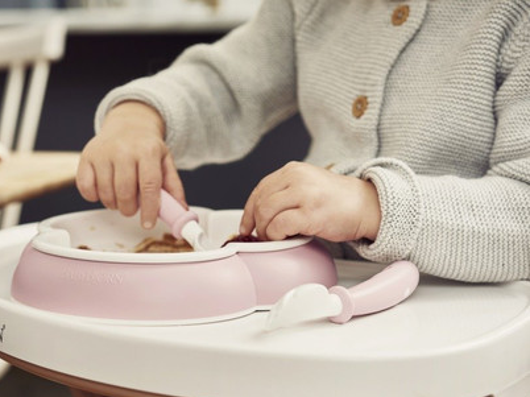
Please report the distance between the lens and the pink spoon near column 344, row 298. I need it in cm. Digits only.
78.8

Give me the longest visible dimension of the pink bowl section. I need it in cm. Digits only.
22.1

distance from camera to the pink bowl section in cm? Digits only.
78.3

